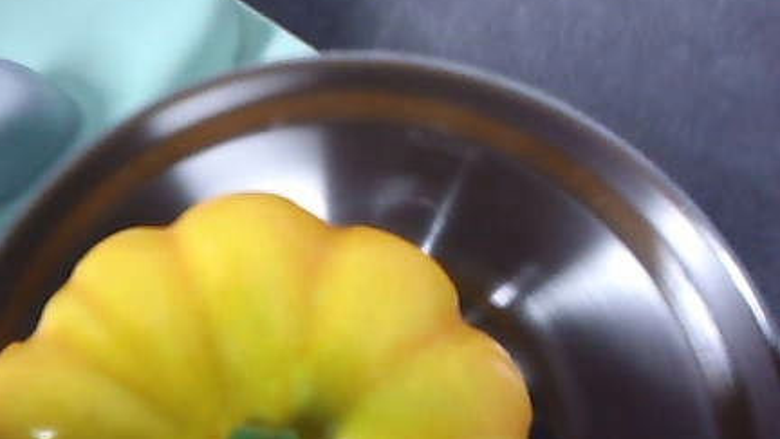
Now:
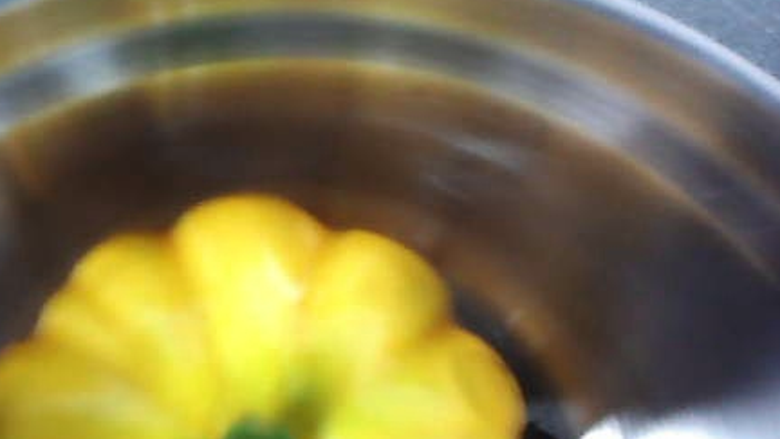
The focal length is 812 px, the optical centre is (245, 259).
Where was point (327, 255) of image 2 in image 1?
moved
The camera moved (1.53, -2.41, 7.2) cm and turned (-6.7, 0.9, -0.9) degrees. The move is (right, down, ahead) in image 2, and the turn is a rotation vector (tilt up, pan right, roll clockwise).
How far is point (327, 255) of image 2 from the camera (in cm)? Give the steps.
Same point in image 1: it moved, so can't triangulate
Depth ≈ 10.1 cm
